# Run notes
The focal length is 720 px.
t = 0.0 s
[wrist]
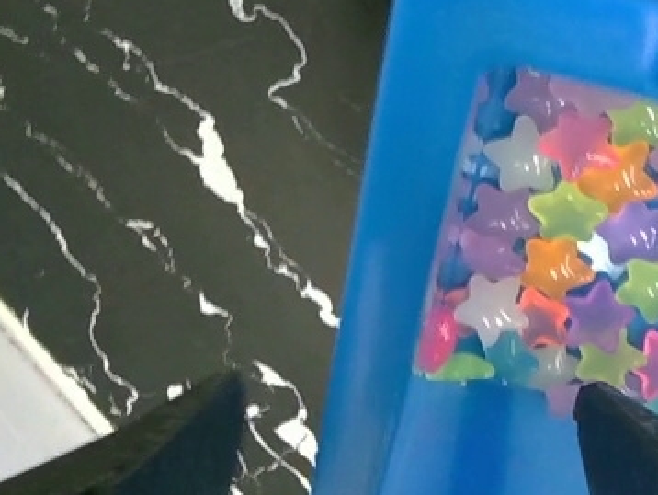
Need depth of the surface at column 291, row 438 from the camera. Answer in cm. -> 27.6 cm or so.
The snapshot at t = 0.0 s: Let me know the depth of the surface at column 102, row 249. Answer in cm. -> About 25.8 cm.
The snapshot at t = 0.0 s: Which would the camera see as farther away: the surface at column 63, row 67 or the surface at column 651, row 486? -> The surface at column 63, row 67 is deeper.
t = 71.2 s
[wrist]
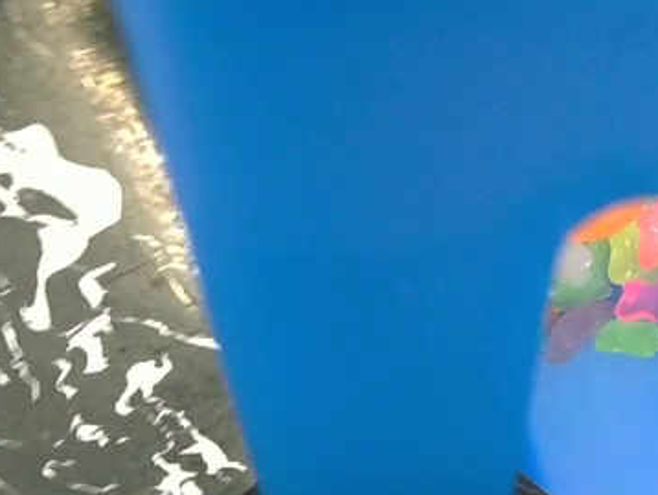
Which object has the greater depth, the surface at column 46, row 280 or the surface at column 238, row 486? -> I'd go with the surface at column 238, row 486.
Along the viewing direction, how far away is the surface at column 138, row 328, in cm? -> It's about 20.6 cm away.
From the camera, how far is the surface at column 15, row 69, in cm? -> Close to 16.7 cm.
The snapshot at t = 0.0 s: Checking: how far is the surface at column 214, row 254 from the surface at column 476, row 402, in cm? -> Approximately 9.9 cm.
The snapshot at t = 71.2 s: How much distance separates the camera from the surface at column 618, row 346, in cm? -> Estimated at 17.7 cm.
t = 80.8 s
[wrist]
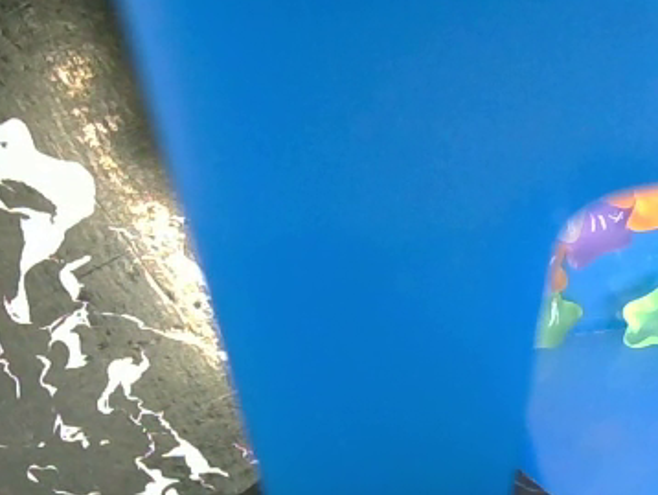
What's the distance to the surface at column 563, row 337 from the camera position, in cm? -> Somewhere near 18.2 cm.
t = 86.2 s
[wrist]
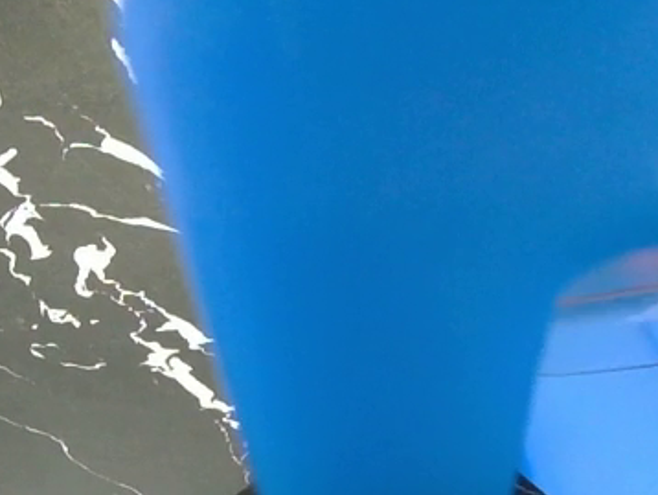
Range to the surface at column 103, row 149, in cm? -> The camera is 19.4 cm from the surface at column 103, row 149.
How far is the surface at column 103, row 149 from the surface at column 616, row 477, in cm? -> I get 15.0 cm.
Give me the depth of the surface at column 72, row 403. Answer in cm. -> It's about 25.9 cm away.
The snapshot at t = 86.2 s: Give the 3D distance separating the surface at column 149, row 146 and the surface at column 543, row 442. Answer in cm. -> About 12.4 cm apart.
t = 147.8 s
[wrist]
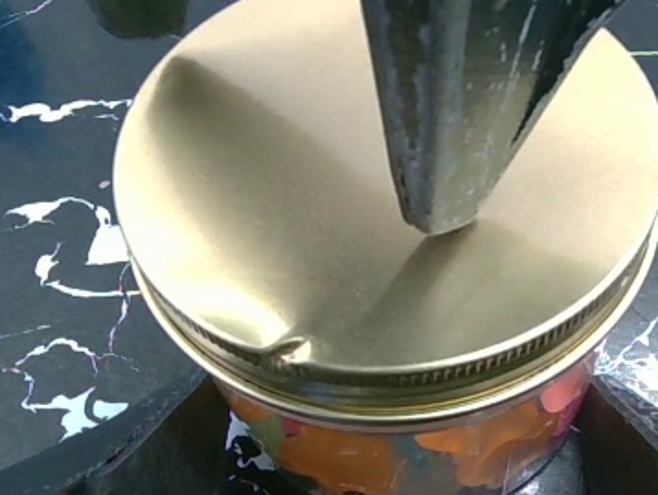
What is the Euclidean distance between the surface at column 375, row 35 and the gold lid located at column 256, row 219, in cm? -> I'd say 4.0 cm.
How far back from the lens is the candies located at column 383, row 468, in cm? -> I'd say 11.1 cm.
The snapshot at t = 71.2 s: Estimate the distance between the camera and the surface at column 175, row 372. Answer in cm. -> Around 21.6 cm.
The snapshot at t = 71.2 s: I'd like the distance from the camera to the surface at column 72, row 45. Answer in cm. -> Estimated at 16.6 cm.
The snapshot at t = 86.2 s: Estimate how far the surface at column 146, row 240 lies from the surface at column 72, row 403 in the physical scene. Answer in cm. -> Somewhere around 8.1 cm.
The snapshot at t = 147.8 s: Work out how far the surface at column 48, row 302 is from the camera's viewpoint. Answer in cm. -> Approximately 18.7 cm.
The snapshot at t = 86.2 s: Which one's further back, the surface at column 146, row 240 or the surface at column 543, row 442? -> That's the surface at column 146, row 240.
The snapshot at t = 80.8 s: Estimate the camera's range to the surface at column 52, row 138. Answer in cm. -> The camera is 19.4 cm from the surface at column 52, row 138.
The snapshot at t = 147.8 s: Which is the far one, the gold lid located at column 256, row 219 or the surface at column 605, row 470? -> The surface at column 605, row 470.
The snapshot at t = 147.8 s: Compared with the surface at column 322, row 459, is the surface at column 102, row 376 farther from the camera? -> yes
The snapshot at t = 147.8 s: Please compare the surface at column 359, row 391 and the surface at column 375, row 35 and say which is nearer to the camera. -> The surface at column 375, row 35 is closest.
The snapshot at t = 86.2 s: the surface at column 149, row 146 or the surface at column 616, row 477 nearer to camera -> The surface at column 616, row 477, it seems.
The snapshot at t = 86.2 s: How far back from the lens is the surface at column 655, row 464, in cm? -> I'd say 15.5 cm.
